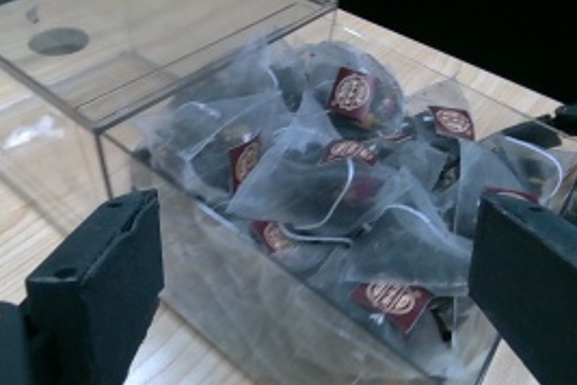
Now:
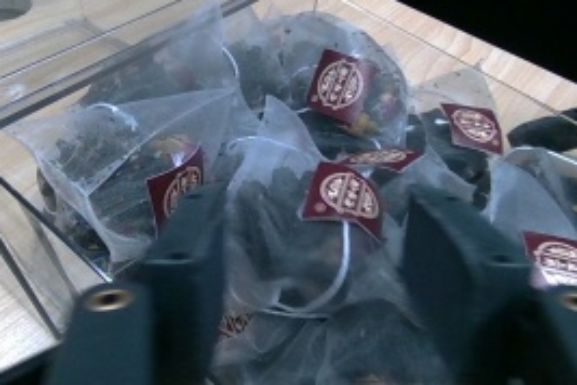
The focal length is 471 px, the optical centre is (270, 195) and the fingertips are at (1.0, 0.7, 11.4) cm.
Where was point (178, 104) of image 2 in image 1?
[243, 102]
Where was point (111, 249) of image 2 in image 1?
[206, 195]
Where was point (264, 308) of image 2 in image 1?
[305, 236]
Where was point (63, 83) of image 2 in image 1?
[160, 92]
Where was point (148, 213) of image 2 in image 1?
[226, 174]
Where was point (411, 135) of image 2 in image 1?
[406, 128]
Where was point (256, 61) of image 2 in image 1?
[288, 78]
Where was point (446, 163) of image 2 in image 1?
[429, 144]
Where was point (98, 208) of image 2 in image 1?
[196, 169]
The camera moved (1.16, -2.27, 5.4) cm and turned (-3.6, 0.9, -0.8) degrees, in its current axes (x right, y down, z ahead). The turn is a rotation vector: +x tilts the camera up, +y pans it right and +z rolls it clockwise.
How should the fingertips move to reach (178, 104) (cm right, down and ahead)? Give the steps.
In image 1: (243, 102)
Lens distortion: small
With the camera's turn undone = (243, 102) rotated by (3.6, -0.9, 0.8) degrees = (237, 70)
Shift in x = 237 - 178 = 59 px
Pixels from centre = 237 - 270 = -33 px
Depth = (focal length * move right - pixels from centre * move ahead) / shift = (471 * 1.16 - (-33) * 5.4) / 59 = (546.36 - (-178.2)) / 59 = 724.56 / 59 = 12.3 cm
Right of the camera = (x - centre x) * depth / focal length = (178 - 270) * 12.3 / 471 = -2.4 cm
Down from the camera = (y - centre y) * depth / focal length = (104 - 195) * 12.3 / 471 = -2.4 cm
From the fingertips = (right, down, depth) - fingertips = (-2.4, -2.4, 12.3) - (1.0, 0.7, 11.4) = (-3.4, -3.1, 0.9) cm
Between the fingers? no
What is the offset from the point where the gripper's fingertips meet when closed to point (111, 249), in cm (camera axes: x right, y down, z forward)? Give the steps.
In image 1: (206, 195)
Lens distortion: small
With the camera's turn undone = (206, 195) rotated by (3.6, -0.9, 0.8) degrees = (199, 164)
Shift in x = 199 - 111 = 88 px
Pixels from centre = 199 - 270 = -71 px
Depth = (focal length * move right - pixels from centre * move ahead) / shift = (471 * 1.16 - (-71) * 5.4) / 88 = (546.36 - (-383.4)) / 88 = 929.76 / 88 = 10.6 cm
Right of the camera = (x - centre x) * depth / focal length = (111 - 270) * 10.6 / 471 = -3.6 cm
Down from the camera = (y - centre y) * depth / focal length = (249 - 195) * 10.6 / 471 = 1.2 cm
From the fingertips = (right, down, depth) - fingertips = (-3.6, 1.2, 10.6) - (1.0, 0.7, 11.4) = (-4.6, 0.5, -0.8) cm
Between the fingers? maybe
